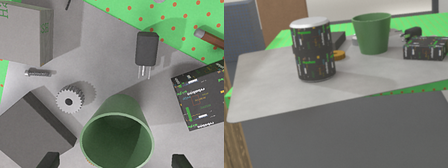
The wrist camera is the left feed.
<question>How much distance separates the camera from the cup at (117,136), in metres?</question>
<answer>0.284 metres</answer>
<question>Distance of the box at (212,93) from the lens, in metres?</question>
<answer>0.234 metres</answer>
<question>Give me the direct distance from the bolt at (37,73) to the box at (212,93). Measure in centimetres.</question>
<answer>23.5 centimetres</answer>
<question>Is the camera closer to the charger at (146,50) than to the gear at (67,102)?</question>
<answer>yes</answer>
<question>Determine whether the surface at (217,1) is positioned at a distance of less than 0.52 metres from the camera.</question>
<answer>yes</answer>
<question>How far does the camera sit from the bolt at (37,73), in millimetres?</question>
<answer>275 millimetres</answer>
